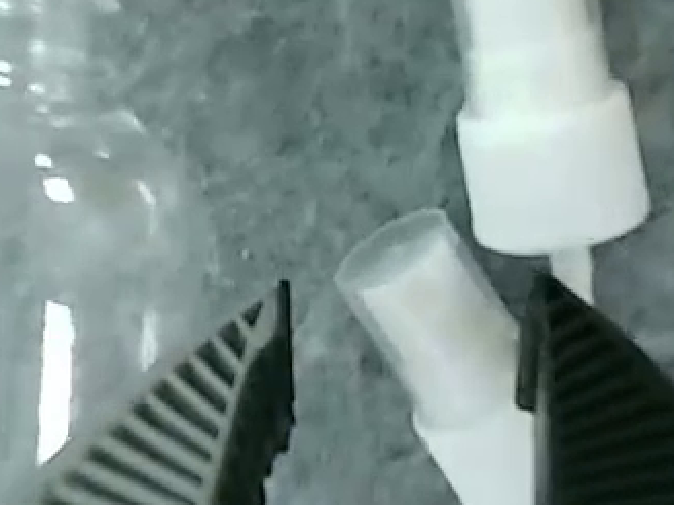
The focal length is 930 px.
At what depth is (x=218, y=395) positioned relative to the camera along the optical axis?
0.109 m

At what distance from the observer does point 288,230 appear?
0.436 ft

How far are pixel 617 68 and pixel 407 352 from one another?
1.94 inches

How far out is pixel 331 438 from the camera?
0.143 metres

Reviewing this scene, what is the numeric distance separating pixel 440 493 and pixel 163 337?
5.0cm

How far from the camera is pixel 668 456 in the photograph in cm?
9.7

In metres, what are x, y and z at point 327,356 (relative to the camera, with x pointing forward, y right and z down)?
(0.139, -0.001, 0.015)

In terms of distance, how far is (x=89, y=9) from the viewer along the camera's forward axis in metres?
0.125

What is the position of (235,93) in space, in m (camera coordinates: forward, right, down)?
(0.127, -0.014, -0.022)

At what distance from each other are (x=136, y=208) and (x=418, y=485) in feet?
0.199

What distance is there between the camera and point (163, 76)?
0.128m

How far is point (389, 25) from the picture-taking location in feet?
0.408

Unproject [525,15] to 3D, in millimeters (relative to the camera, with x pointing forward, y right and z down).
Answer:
(117, 24, -31)

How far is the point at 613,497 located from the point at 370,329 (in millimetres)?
51

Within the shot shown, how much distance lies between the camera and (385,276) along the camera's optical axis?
129 mm

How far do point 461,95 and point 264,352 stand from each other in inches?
1.75

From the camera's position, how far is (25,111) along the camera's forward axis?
130mm
